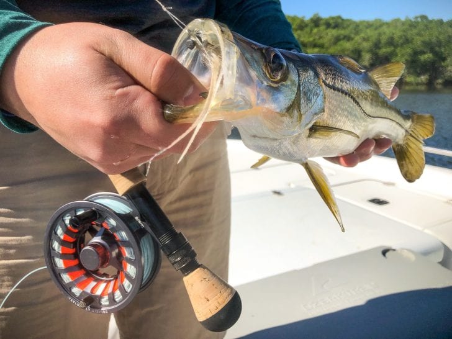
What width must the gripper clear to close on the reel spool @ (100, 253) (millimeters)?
approximately 106 millimetres
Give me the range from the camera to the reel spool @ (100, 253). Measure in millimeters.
approximately 569 millimetres
